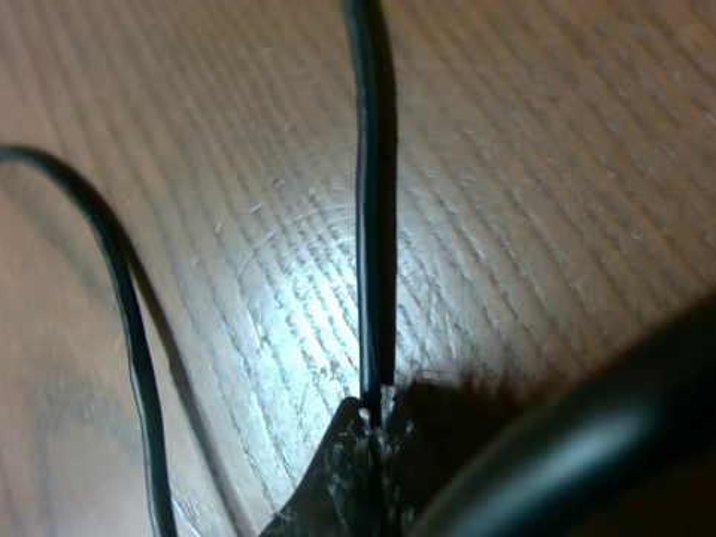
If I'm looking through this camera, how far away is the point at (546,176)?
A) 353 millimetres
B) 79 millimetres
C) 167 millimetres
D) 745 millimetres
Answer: B)
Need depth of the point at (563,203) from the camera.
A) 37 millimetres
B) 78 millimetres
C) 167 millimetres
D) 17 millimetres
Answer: B)
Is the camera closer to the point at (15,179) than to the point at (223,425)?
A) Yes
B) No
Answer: B)
